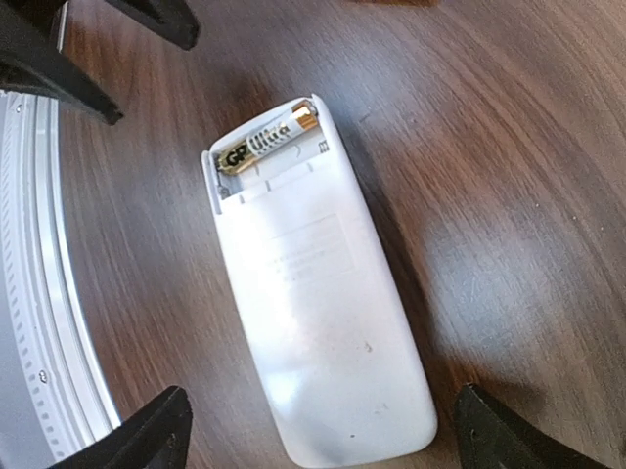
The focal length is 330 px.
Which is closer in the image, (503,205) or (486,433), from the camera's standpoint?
(486,433)

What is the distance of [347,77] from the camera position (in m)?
0.128

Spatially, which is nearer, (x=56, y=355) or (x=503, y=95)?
(x=503, y=95)

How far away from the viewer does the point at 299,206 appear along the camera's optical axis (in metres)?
0.109

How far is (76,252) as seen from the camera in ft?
0.570

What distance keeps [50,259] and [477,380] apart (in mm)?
266

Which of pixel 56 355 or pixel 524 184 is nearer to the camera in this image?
pixel 524 184

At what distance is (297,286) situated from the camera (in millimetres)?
105

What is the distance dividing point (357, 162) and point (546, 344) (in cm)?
9.7

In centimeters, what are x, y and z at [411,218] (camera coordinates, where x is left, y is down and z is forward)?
(-3.3, -0.5, 11.4)

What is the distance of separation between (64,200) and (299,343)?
202mm

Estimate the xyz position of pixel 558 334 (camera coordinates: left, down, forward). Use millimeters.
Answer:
(-85, 36, 92)

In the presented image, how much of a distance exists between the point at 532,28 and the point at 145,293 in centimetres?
22.0

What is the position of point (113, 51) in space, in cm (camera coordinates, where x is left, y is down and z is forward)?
(15.4, -13.7, 19.2)

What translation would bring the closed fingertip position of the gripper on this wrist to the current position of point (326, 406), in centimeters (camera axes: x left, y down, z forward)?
(-0.1, 0.2, 0.5)

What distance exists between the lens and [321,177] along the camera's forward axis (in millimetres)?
108

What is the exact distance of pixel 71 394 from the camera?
166mm

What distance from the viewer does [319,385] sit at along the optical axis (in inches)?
3.88

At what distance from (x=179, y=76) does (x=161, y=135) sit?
0.118ft

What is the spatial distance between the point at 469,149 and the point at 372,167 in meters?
0.037

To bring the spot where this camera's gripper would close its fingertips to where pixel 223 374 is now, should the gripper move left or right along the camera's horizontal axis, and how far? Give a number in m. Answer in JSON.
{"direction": "left", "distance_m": 0.042}

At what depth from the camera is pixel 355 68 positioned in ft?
0.417

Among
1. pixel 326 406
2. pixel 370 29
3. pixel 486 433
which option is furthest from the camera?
pixel 370 29

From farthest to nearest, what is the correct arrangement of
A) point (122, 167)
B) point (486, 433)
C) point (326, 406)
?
point (122, 167), point (326, 406), point (486, 433)

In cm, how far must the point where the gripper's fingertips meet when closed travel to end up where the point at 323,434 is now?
1.3

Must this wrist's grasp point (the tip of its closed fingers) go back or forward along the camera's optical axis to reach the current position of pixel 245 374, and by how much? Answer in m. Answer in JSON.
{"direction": "forward", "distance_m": 0.035}

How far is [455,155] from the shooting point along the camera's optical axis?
11.1 cm
